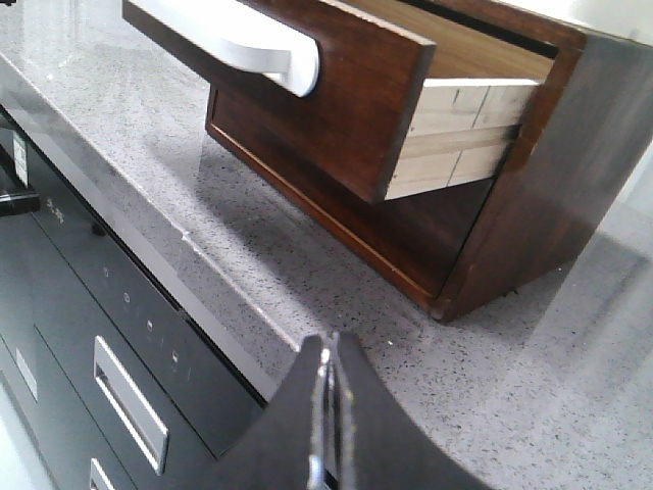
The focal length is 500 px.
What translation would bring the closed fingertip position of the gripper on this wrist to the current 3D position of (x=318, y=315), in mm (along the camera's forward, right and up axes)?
(222, -9, -24)

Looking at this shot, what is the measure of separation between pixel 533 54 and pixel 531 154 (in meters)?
0.058

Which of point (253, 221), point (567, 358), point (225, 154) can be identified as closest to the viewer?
point (567, 358)

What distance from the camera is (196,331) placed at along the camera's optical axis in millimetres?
403

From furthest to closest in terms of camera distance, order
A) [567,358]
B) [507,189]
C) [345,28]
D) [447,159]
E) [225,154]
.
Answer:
[225,154] → [567,358] → [507,189] → [447,159] → [345,28]

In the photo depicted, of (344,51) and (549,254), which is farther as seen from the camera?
(549,254)

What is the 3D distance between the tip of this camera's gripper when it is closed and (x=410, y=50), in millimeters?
146

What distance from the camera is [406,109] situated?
0.220 meters

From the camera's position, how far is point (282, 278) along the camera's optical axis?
0.364m

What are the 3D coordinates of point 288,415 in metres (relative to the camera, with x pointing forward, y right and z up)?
(0.079, -0.007, -0.029)

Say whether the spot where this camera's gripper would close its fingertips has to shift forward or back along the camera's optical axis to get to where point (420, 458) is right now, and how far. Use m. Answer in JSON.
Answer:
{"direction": "back", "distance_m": 0.050}

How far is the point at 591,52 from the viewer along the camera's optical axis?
0.278 m

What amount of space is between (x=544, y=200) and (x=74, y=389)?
666 mm

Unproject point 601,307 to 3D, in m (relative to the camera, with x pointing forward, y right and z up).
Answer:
(0.448, 0.241, -0.065)

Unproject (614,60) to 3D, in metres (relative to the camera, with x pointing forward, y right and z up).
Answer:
(0.305, 0.172, 0.105)

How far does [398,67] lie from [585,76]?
0.451 feet

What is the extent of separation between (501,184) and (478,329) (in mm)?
118

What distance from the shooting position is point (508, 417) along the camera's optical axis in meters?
0.304

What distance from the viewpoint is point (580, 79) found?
0.939ft

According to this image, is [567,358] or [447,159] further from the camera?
[567,358]

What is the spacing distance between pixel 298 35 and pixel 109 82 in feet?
1.394

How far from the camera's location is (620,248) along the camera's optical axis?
57.7 centimetres

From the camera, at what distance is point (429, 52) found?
20.9 cm

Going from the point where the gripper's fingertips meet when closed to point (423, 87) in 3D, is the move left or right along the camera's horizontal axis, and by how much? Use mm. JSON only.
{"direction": "right", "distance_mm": 40}

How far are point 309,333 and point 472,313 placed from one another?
138 mm

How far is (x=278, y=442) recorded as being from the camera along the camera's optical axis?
0.235 feet

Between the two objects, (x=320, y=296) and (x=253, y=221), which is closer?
(x=320, y=296)
